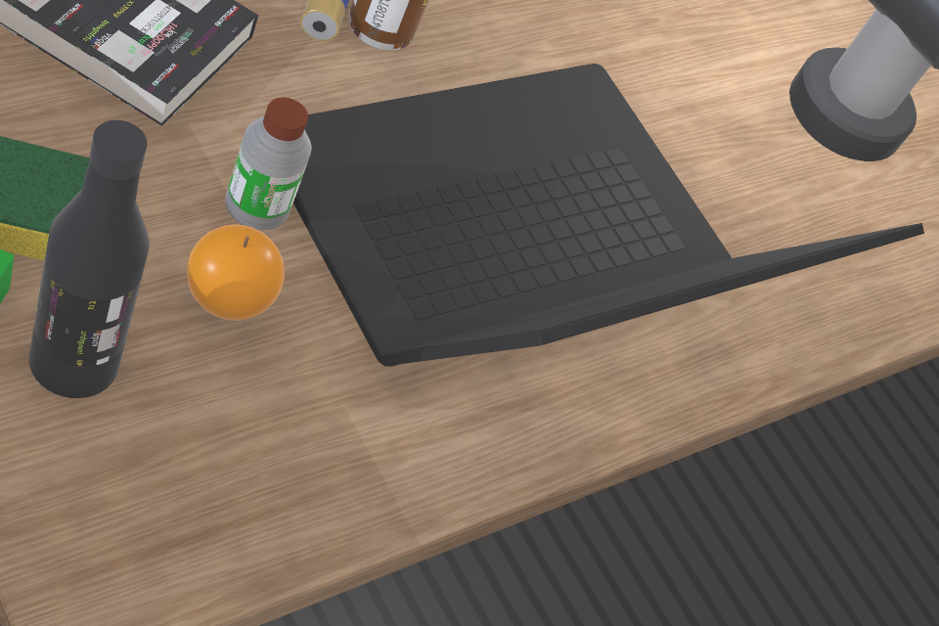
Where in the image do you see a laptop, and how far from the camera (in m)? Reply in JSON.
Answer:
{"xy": [514, 218], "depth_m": 1.218}

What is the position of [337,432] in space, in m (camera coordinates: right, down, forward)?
(-0.093, 0.084, 1.065)

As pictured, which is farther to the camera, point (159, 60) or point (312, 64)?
point (312, 64)

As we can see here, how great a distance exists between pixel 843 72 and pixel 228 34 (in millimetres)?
566

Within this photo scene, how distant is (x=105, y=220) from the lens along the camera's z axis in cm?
88.6

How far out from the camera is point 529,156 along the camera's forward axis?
4.150ft

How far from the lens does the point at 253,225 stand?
1.141 m

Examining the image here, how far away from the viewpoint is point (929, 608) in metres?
2.052

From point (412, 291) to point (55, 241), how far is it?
31.2 centimetres

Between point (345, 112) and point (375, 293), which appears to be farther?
point (345, 112)

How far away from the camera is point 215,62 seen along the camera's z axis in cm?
121.2

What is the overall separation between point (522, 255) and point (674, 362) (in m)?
0.147

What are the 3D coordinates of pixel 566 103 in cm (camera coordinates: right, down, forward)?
(8.5, -18.3, 131.7)

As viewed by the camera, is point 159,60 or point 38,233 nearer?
point 38,233

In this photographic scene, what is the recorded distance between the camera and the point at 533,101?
130.5cm

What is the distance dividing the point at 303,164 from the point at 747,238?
1.375 feet

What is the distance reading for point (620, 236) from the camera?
1244 millimetres

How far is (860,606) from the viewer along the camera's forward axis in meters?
2.017
